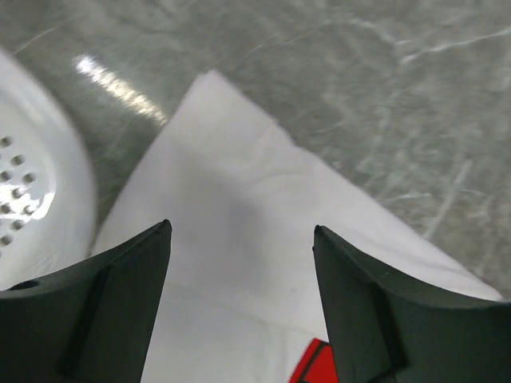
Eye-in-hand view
my fingertips and the white cloth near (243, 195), less than 240 mm apart?
a) No b) Yes
b
